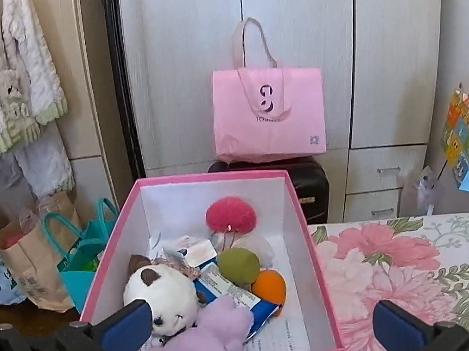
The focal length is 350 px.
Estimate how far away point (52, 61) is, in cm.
85.0
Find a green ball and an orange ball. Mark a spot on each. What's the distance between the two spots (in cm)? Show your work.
Green ball: pixel (239, 264), depth: about 37.8 cm
Orange ball: pixel (270, 287), depth: about 38.1 cm
Gap in the image plane: about 4.3 cm
Depth gap = 38.1 - 37.8 = 0.3 cm
Straight-line distance = sqrt(gap in the image plane^2 + depth gap^2) = sqrt(4.3^2 + 0.3^2) = 4.3 cm
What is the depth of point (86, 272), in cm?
88.6
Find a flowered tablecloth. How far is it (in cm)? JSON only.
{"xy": [408, 270], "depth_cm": 44.6}
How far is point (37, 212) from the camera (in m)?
1.001
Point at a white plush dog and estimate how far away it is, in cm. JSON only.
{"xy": [162, 293], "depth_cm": 30.6}
